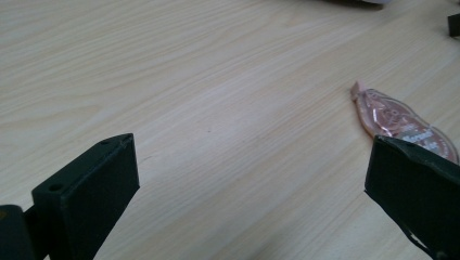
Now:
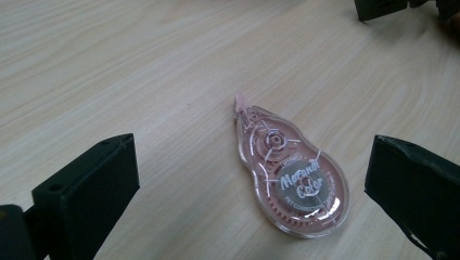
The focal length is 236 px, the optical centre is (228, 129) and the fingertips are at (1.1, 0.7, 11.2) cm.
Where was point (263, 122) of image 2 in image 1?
[381, 101]
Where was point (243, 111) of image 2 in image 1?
[364, 91]
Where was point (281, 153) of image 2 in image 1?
[397, 124]
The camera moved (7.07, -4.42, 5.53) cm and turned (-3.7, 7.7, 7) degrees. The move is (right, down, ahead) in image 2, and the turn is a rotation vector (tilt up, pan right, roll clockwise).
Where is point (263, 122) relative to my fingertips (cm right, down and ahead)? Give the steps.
In image 1: (381, 101)
Lens distortion: small
Without the rotation = (381, 101) rotated by (3.7, -7.7, -7) degrees = (336, 72)
Parallax in x = 336 - 263 = 73 px
Pixels from centre = 336 - 228 = 108 px
Depth = (focal length * move right - pixels from centre * move ahead) / parallax = (236 * 7.07 - 108 * 5.53) / 73 = (1668.52 - 597.24) / 73 = 1071.28 / 73 = 14.7 cm
Right of the camera = (x - centre x) * depth / focal length = (263 - 228) * 14.7 / 236 = 2.2 cm
Down from the camera = (y - centre y) * depth / focal length = (122 - 129) * 14.7 / 236 = -0.4 cm
From the fingertips = (right, down, depth) - fingertips = (2.2, -0.4, 14.7) - (1.1, 0.7, 11.2) = (1.1, -1.1, 3.5) cm
Between the fingers? no
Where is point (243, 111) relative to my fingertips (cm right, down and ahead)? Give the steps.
In image 1: (364, 91)
Lens distortion: small
Without the rotation = (364, 91) rotated by (3.7, -7.7, -7) degrees = (320, 64)
Parallax in x = 320 - 243 = 77 px
Pixels from centre = 320 - 228 = 92 px
Depth = (focal length * move right - pixels from centre * move ahead) / parallax = (236 * 7.07 - 92 * 5.53) / 77 = (1668.52 - 508.76) / 77 = 1159.76 / 77 = 15.1 cm
Right of the camera = (x - centre x) * depth / focal length = (243 - 228) * 15.1 / 236 = 1.0 cm
Down from the camera = (y - centre y) * depth / focal length = (111 - 129) * 15.1 / 236 = -1.2 cm
From the fingertips = (right, down, depth) - fingertips = (1.0, -1.2, 15.1) - (1.1, 0.7, 11.2) = (-0.1, -1.9, 3.9) cm
Between the fingers? no
